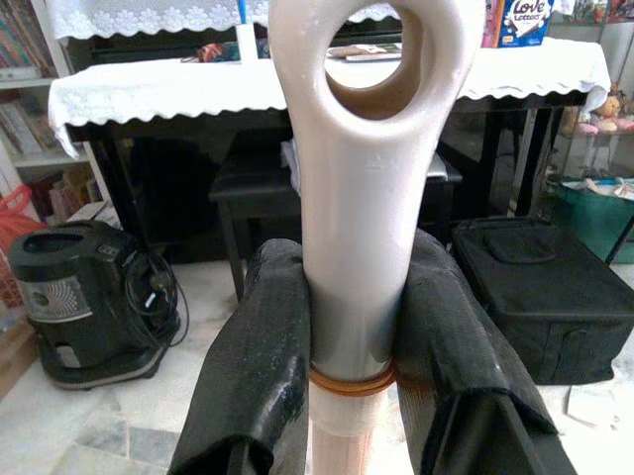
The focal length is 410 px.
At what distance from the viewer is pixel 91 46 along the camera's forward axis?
1.15 m

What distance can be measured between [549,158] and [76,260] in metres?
1.28

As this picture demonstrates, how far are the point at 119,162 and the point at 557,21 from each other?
1337mm

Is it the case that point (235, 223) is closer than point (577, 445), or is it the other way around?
point (577, 445)

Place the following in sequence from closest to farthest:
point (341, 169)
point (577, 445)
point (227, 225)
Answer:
point (341, 169) < point (577, 445) < point (227, 225)

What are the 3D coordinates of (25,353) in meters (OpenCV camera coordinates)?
(-0.769, 0.315, 1.049)

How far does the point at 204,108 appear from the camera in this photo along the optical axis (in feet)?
3.22

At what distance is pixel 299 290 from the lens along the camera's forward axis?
7.4cm

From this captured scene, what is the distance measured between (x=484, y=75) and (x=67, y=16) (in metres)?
1.07

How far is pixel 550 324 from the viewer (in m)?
0.86

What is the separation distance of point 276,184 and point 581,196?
1008 millimetres

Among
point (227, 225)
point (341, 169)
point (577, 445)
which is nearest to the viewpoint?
point (341, 169)

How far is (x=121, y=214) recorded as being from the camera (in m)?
1.16

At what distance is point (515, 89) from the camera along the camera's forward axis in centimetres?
100.6

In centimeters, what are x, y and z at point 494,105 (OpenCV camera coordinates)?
(44.2, -32.5, 102.2)

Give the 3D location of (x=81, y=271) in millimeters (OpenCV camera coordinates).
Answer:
(-533, 85, 899)

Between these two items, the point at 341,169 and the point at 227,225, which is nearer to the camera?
the point at 341,169

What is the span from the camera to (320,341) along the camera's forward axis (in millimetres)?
84

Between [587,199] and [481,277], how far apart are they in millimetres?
615

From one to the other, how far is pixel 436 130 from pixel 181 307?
4.238 ft

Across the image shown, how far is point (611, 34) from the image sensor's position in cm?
126.3

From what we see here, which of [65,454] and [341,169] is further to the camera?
[65,454]

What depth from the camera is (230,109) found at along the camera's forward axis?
985 millimetres
